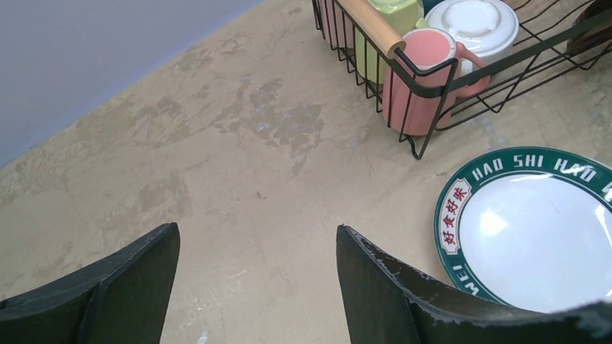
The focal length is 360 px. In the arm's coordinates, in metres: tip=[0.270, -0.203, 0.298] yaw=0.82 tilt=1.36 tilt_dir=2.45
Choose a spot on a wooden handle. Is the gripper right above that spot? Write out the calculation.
Wooden handle: pixel (384, 37)
Where the gripper would land: (334, 318)
Offset right in the picture ≈ 0.079 m
Offset up in the picture ≈ 0.186 m
Picture right, in the arm's axes = (cos(yaw), sin(yaw)) = (cos(0.82), sin(0.82)) = (0.682, 0.731)
Picture up, in the arm's axes = (-sin(yaw), cos(yaw)) = (-0.731, 0.682)
Move = offset right × picture right + offset up × picture up = 0.079 × (0.682, 0.731) + 0.186 × (-0.731, 0.682) = (-0.082, 0.185) m
Goal = tip + move = (0.270, -0.203) + (-0.082, 0.185) = (0.188, -0.018) m
Length of the move = √((-0.082)² + 0.185²) = 0.202 m
Lined up (within 0.02 m)? 0.202 ≥ 0.02, so no
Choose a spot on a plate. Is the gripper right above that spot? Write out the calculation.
Plate: pixel (528, 207)
Where the gripper would land: (334, 318)
Offset right in the picture ≈ 0.220 m
Offset up in the picture ≈ 0.103 m
Picture right, in the arm's axes = (cos(yaw), sin(yaw)) = (cos(0.82), sin(0.82)) = (0.682, 0.731)
Picture up, in the arm's axes = (-sin(yaw), cos(yaw)) = (-0.731, 0.682)
Move = offset right × picture right + offset up × picture up = 0.220 × (0.682, 0.731) + 0.103 × (-0.731, 0.682) = (0.075, 0.231) m
Goal = tip + move = (0.270, -0.203) + (0.075, 0.231) = (0.345, 0.028) m
Length of the move = √(0.075² + 0.231²) = 0.243 m
Lined up (within 0.02 m)? 0.243 ≥ 0.02, so no
